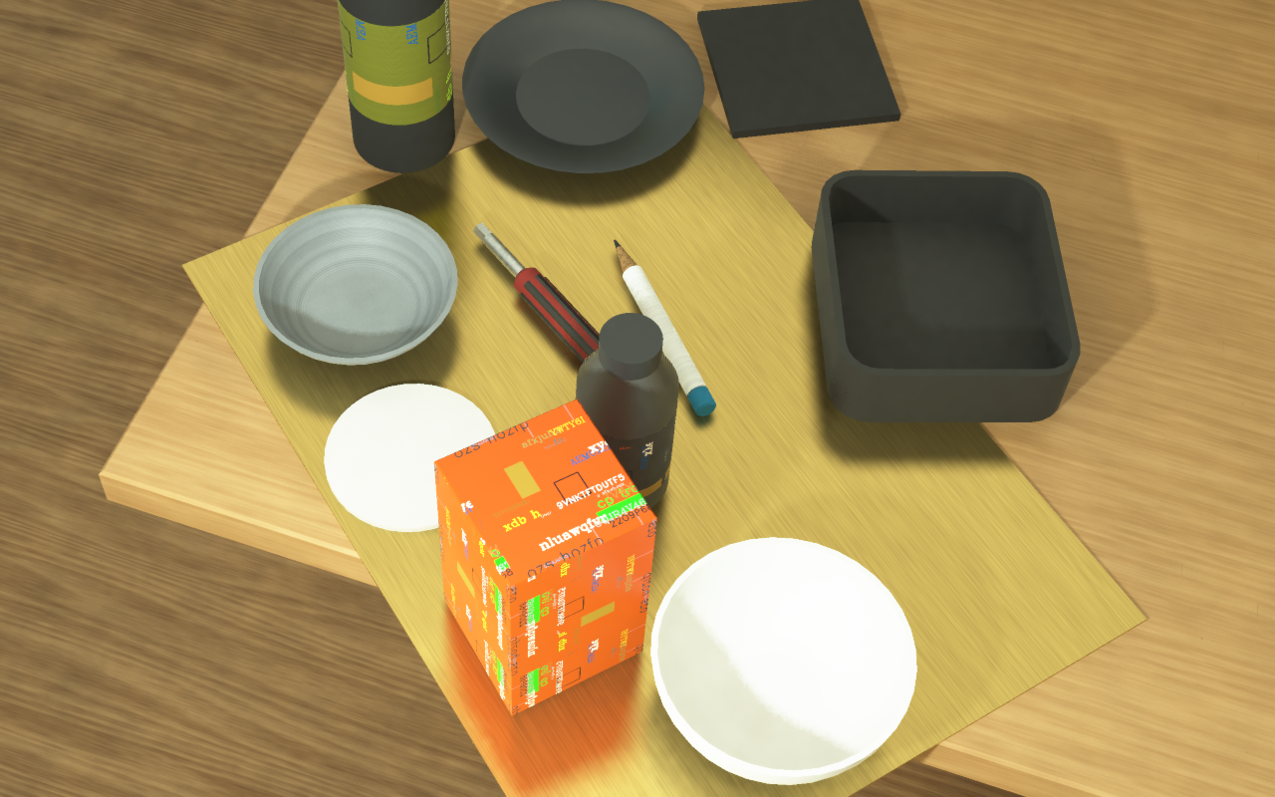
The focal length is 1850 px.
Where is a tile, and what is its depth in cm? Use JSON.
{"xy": [797, 67], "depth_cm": 113.3}
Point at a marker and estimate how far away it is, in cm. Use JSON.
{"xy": [671, 337], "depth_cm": 99.9}
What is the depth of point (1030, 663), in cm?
90.9
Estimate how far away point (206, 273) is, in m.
1.024
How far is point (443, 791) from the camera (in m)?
1.510
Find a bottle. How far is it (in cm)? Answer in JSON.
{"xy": [633, 399], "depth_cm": 87.3}
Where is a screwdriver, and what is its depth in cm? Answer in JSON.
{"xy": [545, 299], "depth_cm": 100.4}
